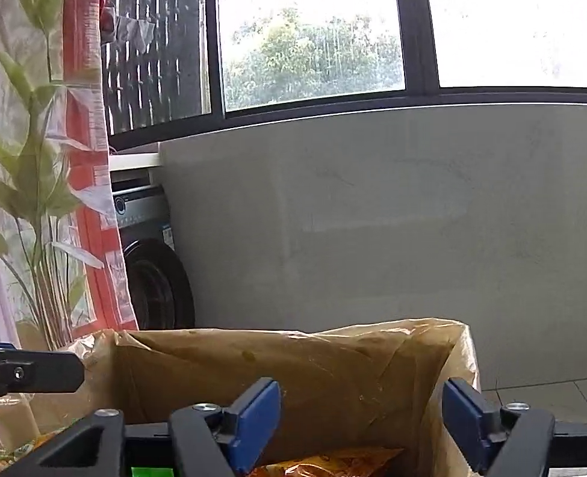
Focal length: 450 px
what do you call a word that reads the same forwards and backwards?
it's called a palindrome, like "level".
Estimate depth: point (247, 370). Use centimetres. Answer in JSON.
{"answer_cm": 31.8}
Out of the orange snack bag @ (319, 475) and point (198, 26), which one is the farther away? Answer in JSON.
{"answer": "point (198, 26)"}
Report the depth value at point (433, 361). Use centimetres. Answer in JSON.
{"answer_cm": 26.4}
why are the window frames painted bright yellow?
they're not yellow, they're dark
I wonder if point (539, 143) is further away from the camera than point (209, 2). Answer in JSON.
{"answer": false}
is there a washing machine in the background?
yes, a front-loading one is partly visible on the left.
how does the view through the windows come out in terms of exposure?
it's very bright and mostly washed out.
